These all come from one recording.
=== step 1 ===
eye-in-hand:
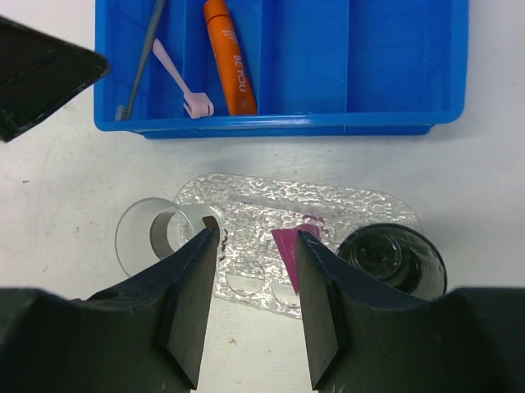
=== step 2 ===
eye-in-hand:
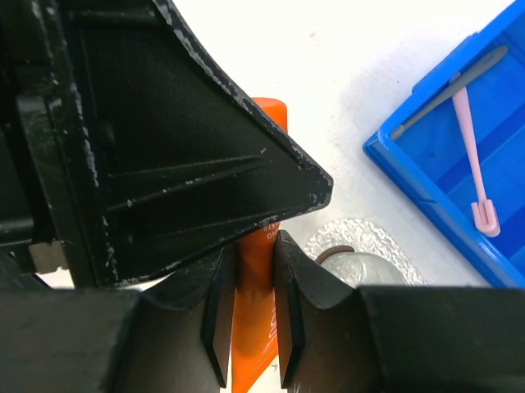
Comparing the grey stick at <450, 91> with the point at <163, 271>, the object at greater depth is the grey stick at <450, 91>.
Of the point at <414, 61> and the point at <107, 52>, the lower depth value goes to the point at <107, 52>.
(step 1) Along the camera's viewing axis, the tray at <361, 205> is 35.1 centimeters out.
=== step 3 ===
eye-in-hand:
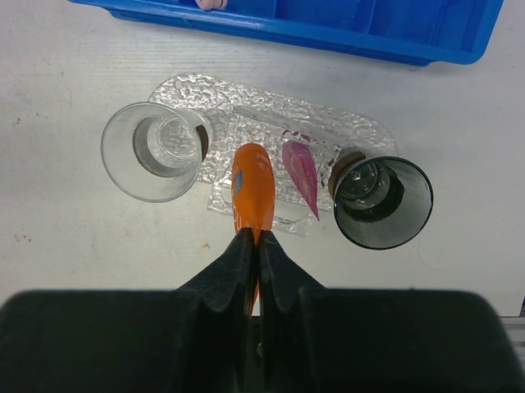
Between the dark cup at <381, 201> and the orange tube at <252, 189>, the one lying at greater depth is the dark cup.
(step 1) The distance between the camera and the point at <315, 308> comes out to 9.4 centimeters.
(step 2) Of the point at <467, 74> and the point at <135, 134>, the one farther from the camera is the point at <467, 74>.
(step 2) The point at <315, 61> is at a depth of 37.0 centimeters.
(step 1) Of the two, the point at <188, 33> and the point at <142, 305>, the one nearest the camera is the point at <142, 305>.
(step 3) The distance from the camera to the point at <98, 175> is 38.5 centimeters.
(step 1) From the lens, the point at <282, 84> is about 36.6 centimeters away.
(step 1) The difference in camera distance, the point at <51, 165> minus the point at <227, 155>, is 6.6 centimeters.
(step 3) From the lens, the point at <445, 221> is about 39.3 centimeters away.
